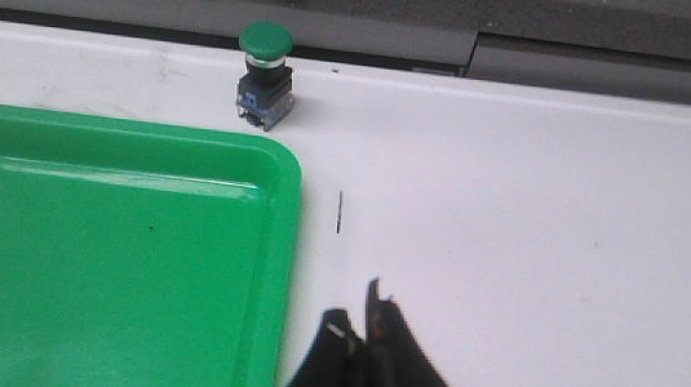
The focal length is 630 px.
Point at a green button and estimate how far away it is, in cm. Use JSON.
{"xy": [268, 41], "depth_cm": 44.8}
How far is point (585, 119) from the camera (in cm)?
55.3
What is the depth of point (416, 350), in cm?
9.5
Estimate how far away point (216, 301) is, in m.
0.39
